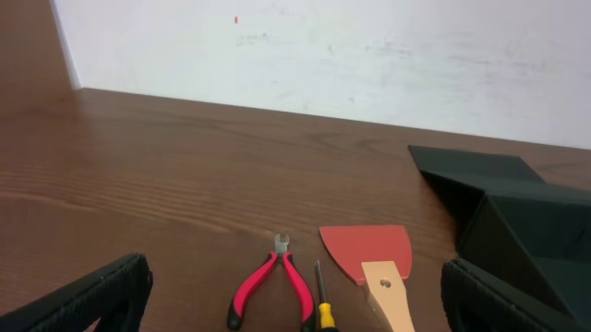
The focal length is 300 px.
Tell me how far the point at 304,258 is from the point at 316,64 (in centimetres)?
38.9

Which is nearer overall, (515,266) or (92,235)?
(515,266)

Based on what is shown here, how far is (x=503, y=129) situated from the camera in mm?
573

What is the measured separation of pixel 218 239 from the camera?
1.062 ft

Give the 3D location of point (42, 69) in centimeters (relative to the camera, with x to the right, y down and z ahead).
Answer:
(-51.9, -19.7, 60.0)

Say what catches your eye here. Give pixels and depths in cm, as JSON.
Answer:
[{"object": "white wall", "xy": [322, 46], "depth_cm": 55.0}, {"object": "yellow-handled screwdriver", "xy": [324, 304], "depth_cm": 25.5}, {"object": "orange scraper", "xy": [370, 258], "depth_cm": 29.8}]

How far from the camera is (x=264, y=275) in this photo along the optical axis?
279 millimetres

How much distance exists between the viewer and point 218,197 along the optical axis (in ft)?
1.25

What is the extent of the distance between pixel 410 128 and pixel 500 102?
0.536ft

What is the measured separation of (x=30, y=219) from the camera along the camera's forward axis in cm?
33.0

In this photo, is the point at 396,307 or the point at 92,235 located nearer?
the point at 396,307

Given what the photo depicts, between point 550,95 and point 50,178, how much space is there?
2.637 ft

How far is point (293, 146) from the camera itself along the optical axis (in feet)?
1.67

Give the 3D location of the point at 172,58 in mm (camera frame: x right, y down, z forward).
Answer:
(-262, -225, 619)

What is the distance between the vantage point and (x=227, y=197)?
38.4cm

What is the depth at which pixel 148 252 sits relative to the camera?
0.30m

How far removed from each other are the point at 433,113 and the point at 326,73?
0.22 m

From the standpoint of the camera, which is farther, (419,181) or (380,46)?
(380,46)
